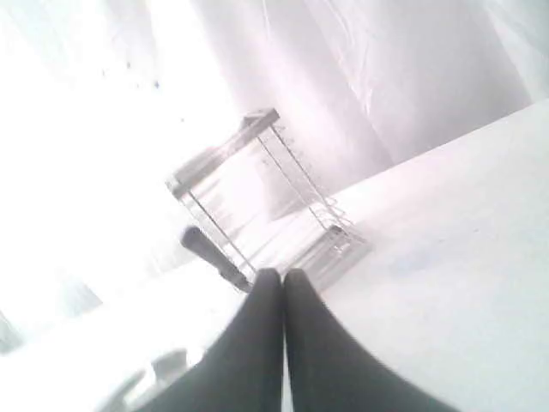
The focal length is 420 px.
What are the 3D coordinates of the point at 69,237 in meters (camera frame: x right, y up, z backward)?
(-0.496, -0.119, -1.031)

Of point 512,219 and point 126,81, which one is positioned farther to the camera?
point 126,81

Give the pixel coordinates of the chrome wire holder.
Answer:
(258, 197)

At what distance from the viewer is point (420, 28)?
679mm

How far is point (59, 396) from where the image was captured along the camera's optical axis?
696 mm

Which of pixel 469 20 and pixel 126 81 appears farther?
pixel 126 81

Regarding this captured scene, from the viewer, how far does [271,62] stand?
767 mm

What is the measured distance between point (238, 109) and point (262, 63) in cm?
10.1

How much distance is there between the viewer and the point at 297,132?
0.79m

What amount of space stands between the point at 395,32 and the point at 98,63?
58.4cm

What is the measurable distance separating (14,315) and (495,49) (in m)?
1.29

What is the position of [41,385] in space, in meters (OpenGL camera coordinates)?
(-0.429, -0.365, -0.787)

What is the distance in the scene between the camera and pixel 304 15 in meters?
0.73

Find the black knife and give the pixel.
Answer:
(215,256)

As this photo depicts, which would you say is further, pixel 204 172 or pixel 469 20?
pixel 469 20

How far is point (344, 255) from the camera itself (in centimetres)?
54.1

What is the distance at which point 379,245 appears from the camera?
20.28 inches

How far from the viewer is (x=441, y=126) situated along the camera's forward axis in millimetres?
732

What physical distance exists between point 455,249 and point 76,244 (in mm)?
902
